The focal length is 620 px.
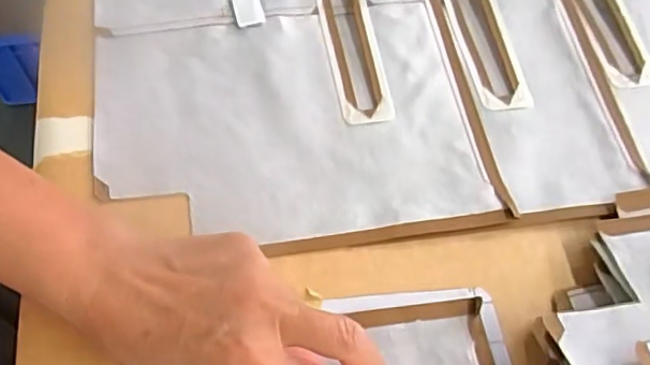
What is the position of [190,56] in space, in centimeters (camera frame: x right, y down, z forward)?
(-9.1, -8.4, 40.3)

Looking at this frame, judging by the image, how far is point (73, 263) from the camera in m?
0.28

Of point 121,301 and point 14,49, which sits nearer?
point 121,301

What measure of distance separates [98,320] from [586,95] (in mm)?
325

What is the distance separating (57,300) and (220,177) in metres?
0.12

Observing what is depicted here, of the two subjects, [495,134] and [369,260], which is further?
[495,134]

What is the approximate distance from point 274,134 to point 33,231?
0.16m

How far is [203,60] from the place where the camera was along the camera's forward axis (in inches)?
15.79

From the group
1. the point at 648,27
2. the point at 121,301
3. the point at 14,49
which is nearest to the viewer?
the point at 121,301

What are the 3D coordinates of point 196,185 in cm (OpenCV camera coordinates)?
(-7.8, 0.1, 36.4)

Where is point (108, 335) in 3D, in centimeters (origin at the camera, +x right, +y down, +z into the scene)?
(-10.1, 7.1, 27.8)

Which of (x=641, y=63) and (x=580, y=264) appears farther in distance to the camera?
(x=641, y=63)

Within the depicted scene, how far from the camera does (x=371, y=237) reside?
1.176ft

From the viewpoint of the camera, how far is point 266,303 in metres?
0.28

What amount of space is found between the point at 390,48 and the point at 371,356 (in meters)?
0.21

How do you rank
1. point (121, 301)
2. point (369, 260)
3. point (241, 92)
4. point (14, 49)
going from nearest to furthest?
point (121, 301), point (369, 260), point (241, 92), point (14, 49)

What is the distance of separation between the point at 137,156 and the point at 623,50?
1.068 feet

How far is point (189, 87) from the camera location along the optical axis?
0.39 metres

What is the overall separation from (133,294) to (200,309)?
0.105ft

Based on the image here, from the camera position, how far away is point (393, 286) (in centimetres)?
35.3

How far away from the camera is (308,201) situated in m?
0.37

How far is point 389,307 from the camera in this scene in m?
0.34

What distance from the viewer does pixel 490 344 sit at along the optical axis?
0.34 meters
